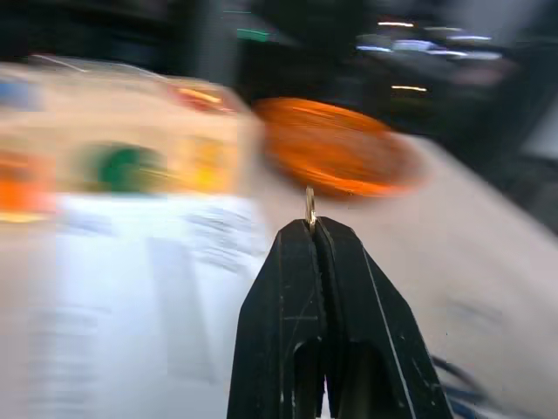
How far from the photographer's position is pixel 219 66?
3.050 ft

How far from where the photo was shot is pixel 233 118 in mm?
385

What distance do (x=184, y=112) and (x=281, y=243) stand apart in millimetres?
308

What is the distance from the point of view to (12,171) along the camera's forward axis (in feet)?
0.98

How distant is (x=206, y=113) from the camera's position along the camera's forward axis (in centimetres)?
36.5

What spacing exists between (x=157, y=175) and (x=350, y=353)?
0.35 m

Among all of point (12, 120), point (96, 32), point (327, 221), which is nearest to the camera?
point (327, 221)

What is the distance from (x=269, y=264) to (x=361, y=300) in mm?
21

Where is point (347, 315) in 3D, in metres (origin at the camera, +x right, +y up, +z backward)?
(0.012, -0.019, -0.062)

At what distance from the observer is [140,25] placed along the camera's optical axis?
896mm

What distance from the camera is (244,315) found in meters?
0.07

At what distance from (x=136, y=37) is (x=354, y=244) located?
3.364 feet

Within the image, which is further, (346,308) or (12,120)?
(12,120)

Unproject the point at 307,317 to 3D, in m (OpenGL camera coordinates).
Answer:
(0.005, -0.019, -0.061)

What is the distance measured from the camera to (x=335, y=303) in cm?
6.4

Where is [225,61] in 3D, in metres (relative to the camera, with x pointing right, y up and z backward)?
(-0.146, 0.406, -0.925)

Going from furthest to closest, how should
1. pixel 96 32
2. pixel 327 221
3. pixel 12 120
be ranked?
1. pixel 96 32
2. pixel 12 120
3. pixel 327 221

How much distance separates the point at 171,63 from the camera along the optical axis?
924mm

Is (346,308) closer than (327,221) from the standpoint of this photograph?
Yes

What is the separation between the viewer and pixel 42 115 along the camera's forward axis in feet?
0.95

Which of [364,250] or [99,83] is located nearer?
[364,250]

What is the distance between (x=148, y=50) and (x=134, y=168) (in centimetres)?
70.4

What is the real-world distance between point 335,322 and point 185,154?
345 millimetres
